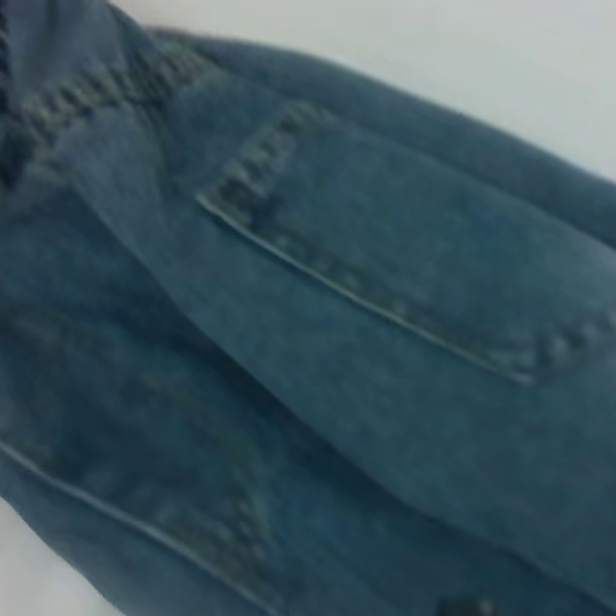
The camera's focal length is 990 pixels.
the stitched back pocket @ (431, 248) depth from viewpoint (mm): 313
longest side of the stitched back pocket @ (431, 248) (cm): 13.6
